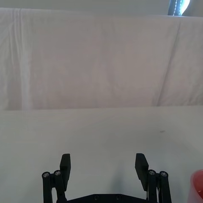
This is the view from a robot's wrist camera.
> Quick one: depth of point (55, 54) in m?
0.523
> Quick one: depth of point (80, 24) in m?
0.494
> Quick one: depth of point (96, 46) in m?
0.533
